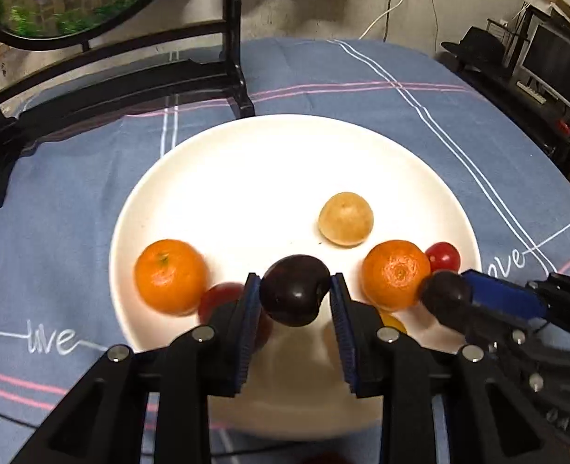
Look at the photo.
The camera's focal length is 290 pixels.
<question>What's the length of the vector from the spot at (284, 63) to the spot at (84, 105)? Give it in inches. Format: JSON</question>
<answer>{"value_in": 11.4}</answer>
<question>What's the depth to the spot at (206, 29)? Give it in inches. Format: JSON</question>
<answer>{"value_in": 9.7}</answer>
<question>From where the camera stands, is the spot at (84, 105) or the spot at (423, 57) closer? Format: JSON</question>
<answer>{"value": "spot at (84, 105)"}</answer>
<question>Let me know the depth of the spot at (417, 346). Give it in inches. Format: JSON</question>
<answer>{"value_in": 2.8}</answer>
<question>In this picture, how far from the camera is the spot at (101, 164)? Give it in inches. Format: JSON</question>
<answer>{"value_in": 9.6}</answer>
<question>Compare the depth of the spot at (284, 63) and the spot at (113, 2); which is closer to the camera? Format: JSON</question>
<answer>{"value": "spot at (113, 2)"}</answer>
<question>how far is the spot at (423, 57) from the spot at (417, 346) in real life
Give it in inches. Format: JSON</question>
<answer>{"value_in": 23.0}</answer>
